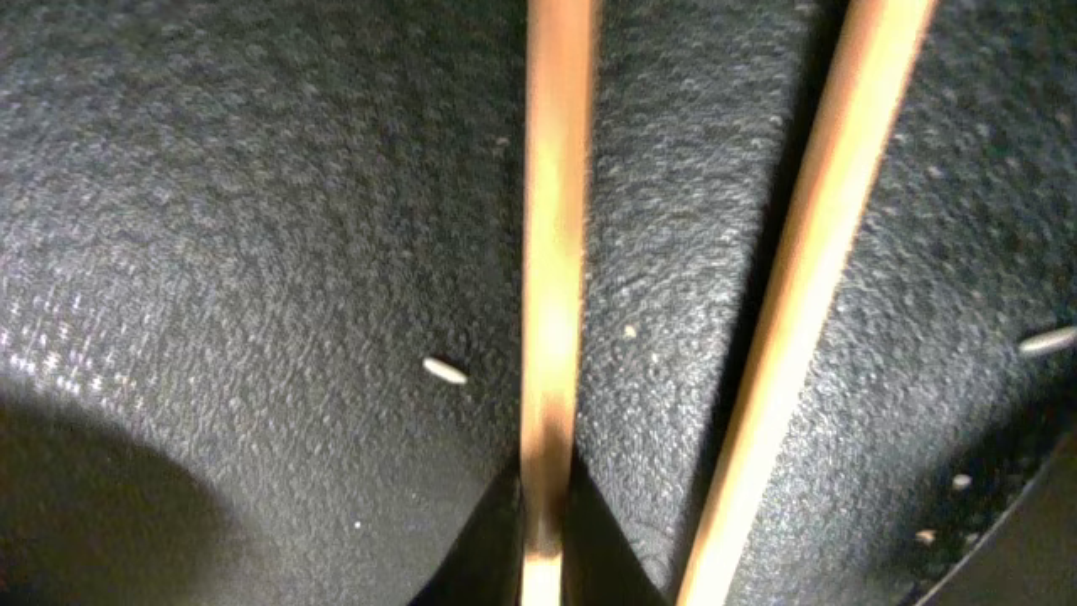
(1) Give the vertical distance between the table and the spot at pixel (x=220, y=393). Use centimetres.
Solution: approximately 0.0 centimetres
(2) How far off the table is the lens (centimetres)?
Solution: approximately 7.1 centimetres
